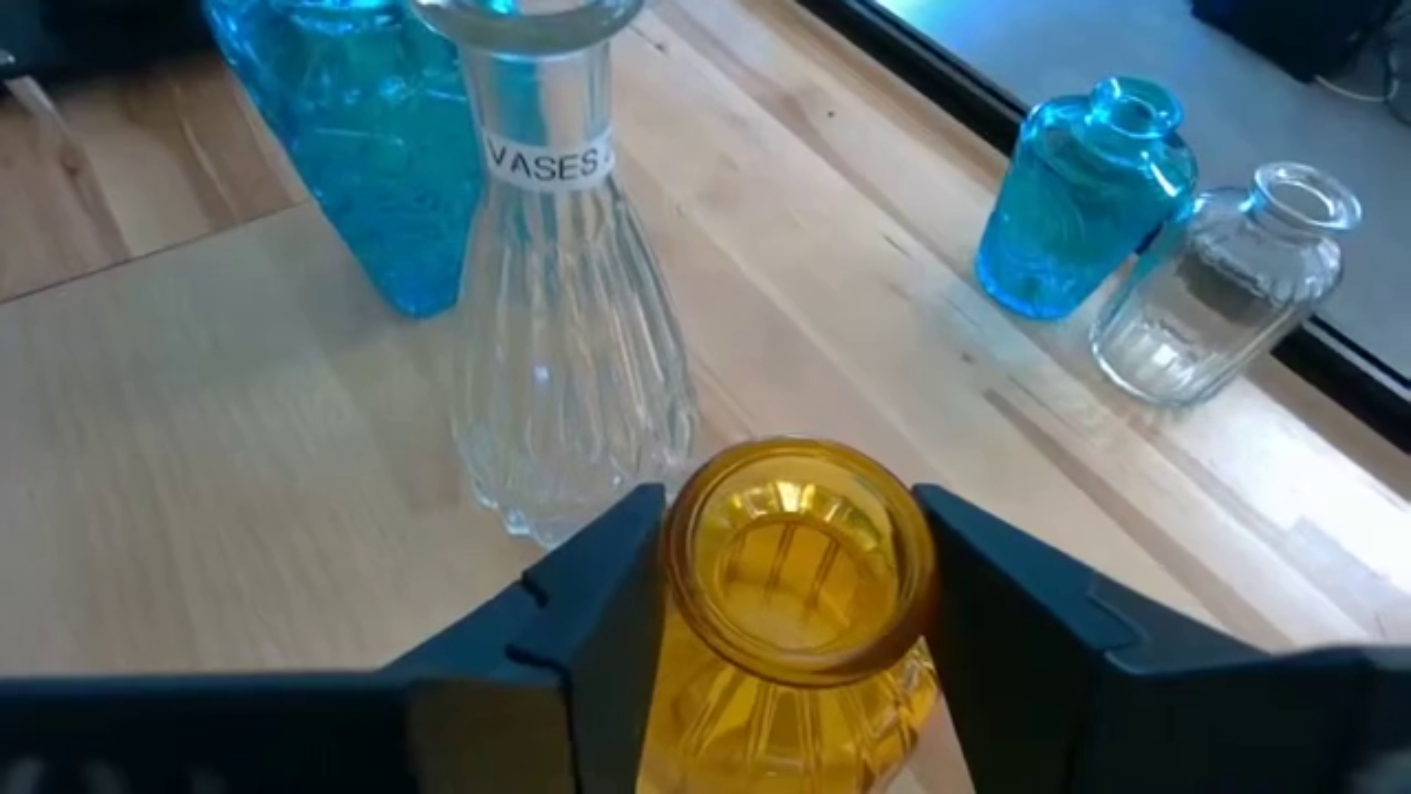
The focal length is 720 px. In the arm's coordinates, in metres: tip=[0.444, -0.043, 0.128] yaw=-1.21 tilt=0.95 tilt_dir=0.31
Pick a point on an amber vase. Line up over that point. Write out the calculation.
Amber vase: at (796, 585)
Going straight down, the gripper lands at: (787, 522)
Offset right in the image ~ 0.002 m
Offset up in the image ~ -0.010 m
Image right, in the arm's axes = (cos(yaw), sin(yaw)) = (cos(-1.21), sin(-1.21)) = (0.353, -0.936)
Image up, in the arm's axes = (-sin(yaw), cos(yaw)) = (0.936, 0.353)
Move = offset right * image right + offset up * image up = 0.002 * (0.353, -0.936) + (-0.010) * (0.936, 0.353) = (-0.009, -0.005) m
New position = tip + move = (0.444, -0.043) + (-0.009, -0.005) = (0.435, -0.048) m
Length of the move = sqrt((-0.009)**2 + (-0.005)**2) = 0.010 m
Lined up before moving (within 0.02 m)? 0.010 < 0.02, so yes
